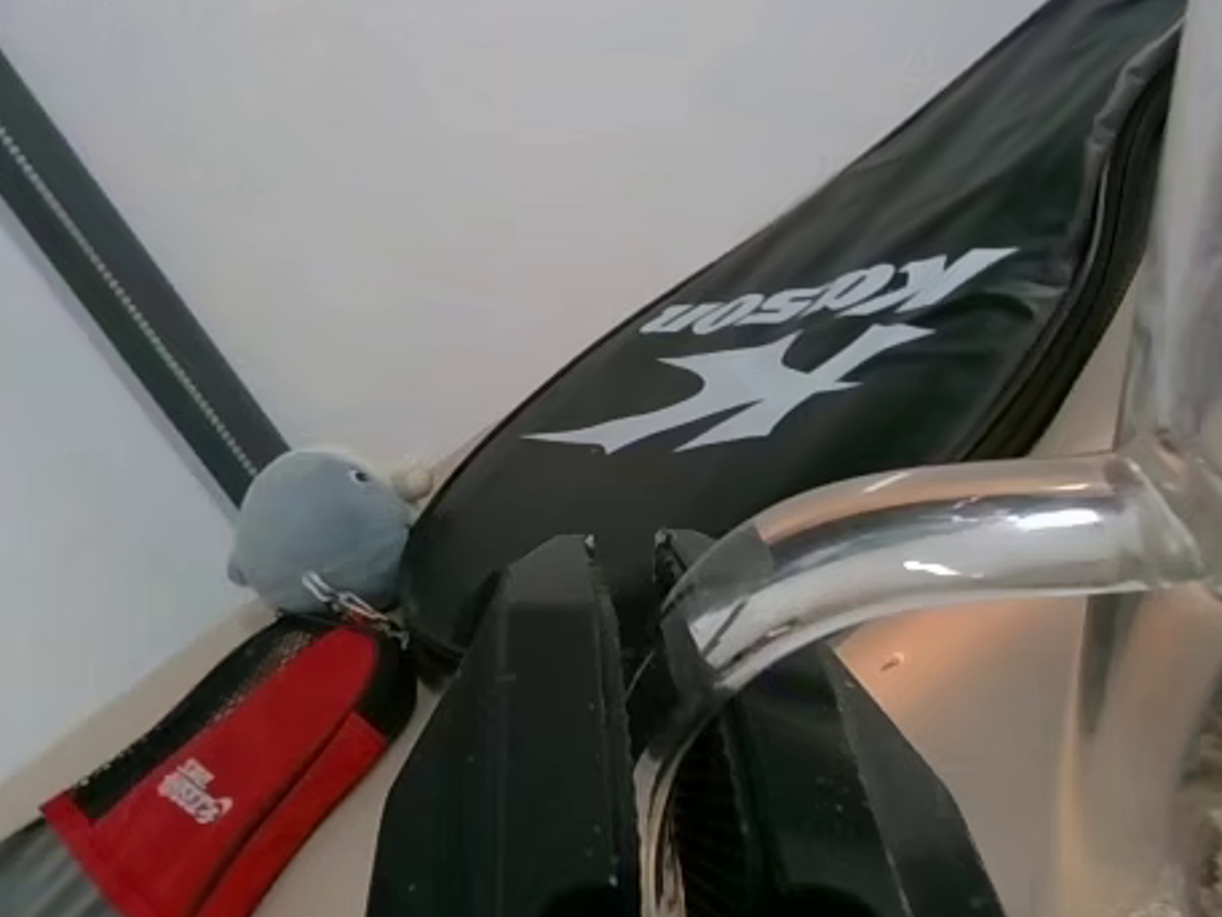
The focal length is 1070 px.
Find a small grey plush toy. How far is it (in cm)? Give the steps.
Pixel: (322, 517)
Opposite edges: (304, 613), (340, 452)
Size in the image = √((340 - 304)² + (613 - 452)²) = 165 px
Physical size ≈ 6.5 cm
Depth = focal length × physical size / size in the image = 1070 × 6.5 / 165 = 42.2 cm
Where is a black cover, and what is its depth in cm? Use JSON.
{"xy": [939, 290], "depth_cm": 34.2}
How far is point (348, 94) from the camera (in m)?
0.701
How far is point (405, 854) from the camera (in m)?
0.063
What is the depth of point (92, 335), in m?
0.692
